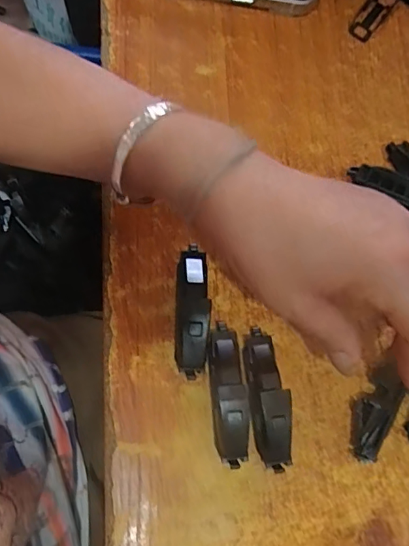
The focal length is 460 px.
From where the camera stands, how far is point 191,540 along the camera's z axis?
257 millimetres

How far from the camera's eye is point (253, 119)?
0.331 metres

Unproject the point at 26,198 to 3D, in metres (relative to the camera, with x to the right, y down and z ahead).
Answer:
(-0.271, -0.112, 0.677)

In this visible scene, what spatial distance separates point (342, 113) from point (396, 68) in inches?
2.44

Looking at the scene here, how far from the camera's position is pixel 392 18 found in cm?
37.3

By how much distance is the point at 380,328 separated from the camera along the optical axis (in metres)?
0.308

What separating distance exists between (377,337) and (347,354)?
0.064 meters

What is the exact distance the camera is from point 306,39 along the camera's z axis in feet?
1.175

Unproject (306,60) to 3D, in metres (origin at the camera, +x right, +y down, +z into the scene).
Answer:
(0.074, -0.157, 0.352)

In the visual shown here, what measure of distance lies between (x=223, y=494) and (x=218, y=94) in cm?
26.5

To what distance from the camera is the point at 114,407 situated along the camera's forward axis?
26.7 cm

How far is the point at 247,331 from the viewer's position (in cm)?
29.4

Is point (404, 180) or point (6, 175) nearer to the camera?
point (404, 180)

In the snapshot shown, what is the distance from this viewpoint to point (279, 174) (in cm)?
21.9

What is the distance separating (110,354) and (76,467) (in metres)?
0.169

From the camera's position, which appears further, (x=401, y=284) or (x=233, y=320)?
(x=233, y=320)

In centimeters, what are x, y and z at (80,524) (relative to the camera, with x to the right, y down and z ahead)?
(-10.6, 21.4, 37.7)

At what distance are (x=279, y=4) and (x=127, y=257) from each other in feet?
0.740

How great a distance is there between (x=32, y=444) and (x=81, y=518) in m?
0.098

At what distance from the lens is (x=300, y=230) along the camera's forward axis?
0.207m

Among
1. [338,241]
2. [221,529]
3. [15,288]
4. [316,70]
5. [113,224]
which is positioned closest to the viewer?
[338,241]

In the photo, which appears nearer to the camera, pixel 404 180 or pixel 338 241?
pixel 338 241

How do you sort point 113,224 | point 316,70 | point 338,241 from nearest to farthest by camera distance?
point 338,241 < point 113,224 < point 316,70
